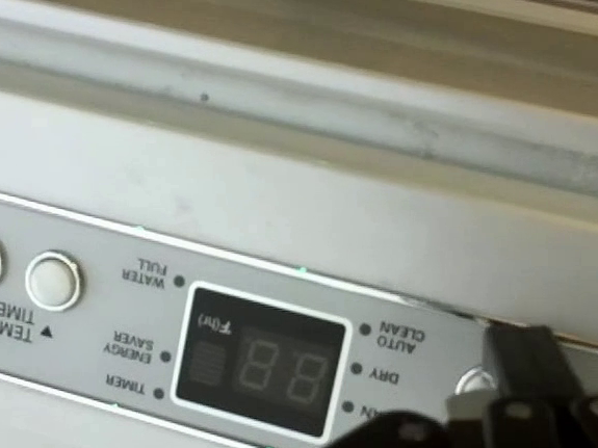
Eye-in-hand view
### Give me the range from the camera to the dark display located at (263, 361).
I'd say 19.2 cm.

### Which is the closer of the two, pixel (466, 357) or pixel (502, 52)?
Pixel (466, 357) is the nearer one.

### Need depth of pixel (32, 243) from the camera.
About 20.7 cm.

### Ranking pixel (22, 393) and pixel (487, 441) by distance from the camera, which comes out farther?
Pixel (22, 393) is further away.

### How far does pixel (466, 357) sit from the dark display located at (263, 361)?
That's roughly 5.1 cm.

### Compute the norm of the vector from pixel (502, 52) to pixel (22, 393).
approx 16.6 cm

